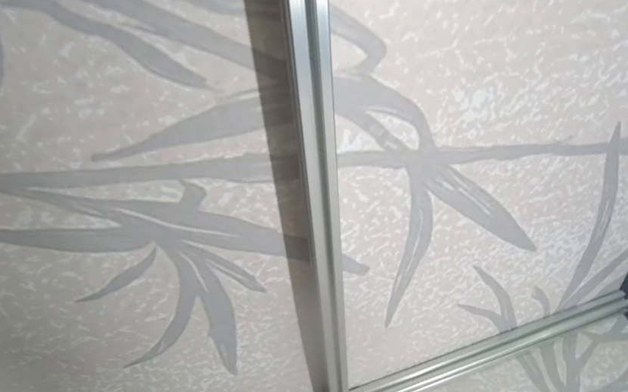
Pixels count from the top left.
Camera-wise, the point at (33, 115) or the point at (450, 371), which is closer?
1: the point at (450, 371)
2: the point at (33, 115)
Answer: 2
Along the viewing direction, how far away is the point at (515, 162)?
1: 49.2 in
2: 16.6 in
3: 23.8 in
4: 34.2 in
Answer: 3
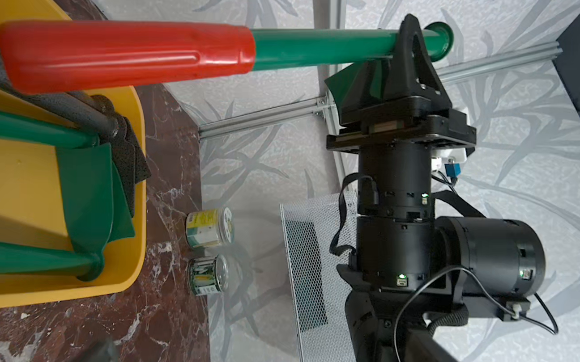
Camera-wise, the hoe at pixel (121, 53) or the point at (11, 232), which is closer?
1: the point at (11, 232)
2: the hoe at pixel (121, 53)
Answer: 2
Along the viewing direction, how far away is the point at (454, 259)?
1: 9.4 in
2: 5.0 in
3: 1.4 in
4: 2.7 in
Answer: 1
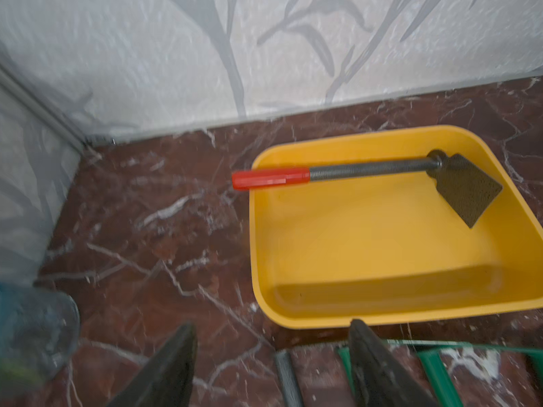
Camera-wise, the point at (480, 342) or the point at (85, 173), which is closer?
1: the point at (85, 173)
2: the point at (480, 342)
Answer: 2
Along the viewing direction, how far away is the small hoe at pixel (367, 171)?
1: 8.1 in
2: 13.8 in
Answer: 2
